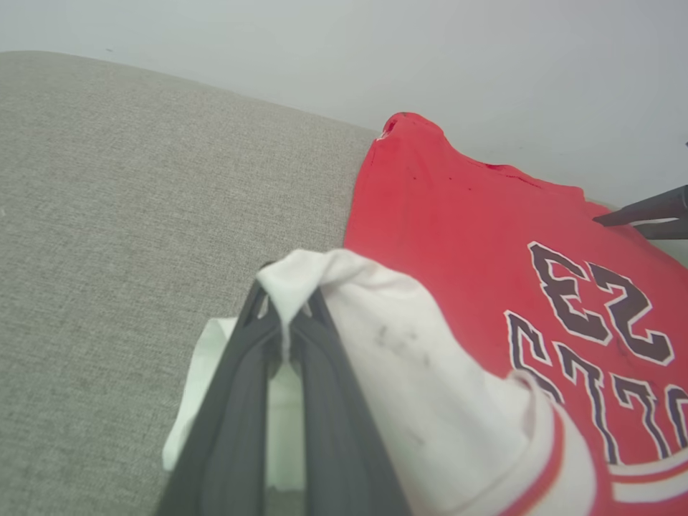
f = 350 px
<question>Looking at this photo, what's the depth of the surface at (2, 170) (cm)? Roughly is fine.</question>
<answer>17 cm</answer>
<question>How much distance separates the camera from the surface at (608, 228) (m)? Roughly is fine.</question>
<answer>0.35 m</answer>
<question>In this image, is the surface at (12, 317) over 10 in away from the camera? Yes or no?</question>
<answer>no</answer>
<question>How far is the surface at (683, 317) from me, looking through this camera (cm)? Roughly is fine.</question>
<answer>28 cm</answer>
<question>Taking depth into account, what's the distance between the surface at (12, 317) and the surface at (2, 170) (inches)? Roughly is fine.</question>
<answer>4 in</answer>
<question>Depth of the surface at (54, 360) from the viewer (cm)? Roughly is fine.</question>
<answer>12 cm</answer>
